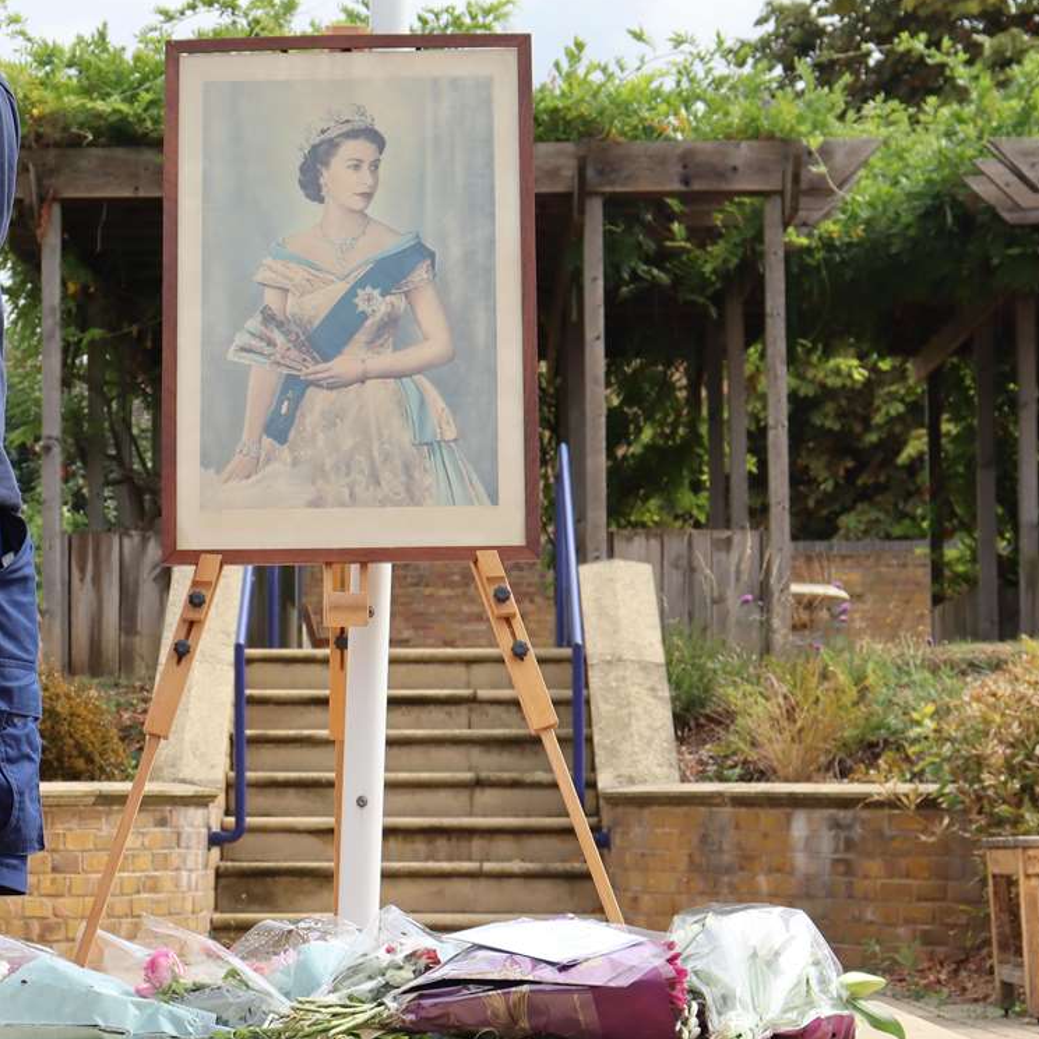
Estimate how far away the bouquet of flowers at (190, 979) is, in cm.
419.5
